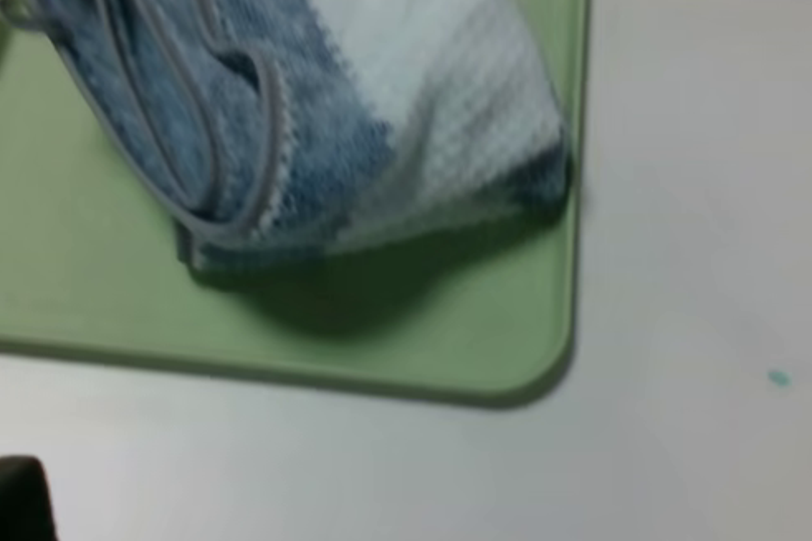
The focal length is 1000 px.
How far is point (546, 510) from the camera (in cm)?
38.4
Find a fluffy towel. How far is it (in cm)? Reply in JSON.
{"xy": [301, 50], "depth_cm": 38.8}
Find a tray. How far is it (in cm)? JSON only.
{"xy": [37, 253], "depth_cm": 41.2}
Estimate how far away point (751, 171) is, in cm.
46.8
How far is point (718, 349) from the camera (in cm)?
42.2
